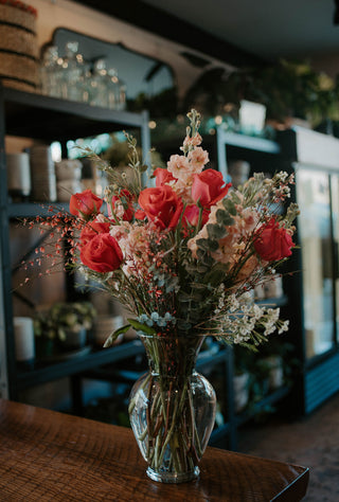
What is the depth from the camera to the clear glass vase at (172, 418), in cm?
98.7
